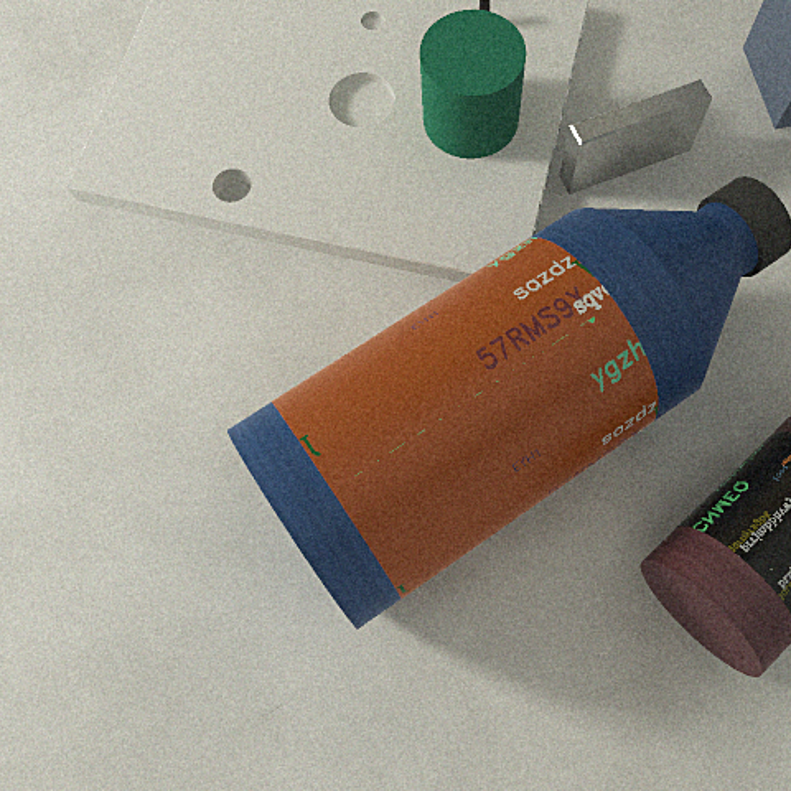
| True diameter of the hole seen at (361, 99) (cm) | 2.6 |
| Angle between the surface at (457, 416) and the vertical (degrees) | 75 |
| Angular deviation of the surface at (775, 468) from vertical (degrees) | 46 |
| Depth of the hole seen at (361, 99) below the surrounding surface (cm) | 0.5 |
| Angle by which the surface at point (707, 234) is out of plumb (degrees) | 59 |
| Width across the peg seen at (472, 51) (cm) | 3.7 |
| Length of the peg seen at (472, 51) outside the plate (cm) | 3.6 |
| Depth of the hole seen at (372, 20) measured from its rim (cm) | 0.3 |
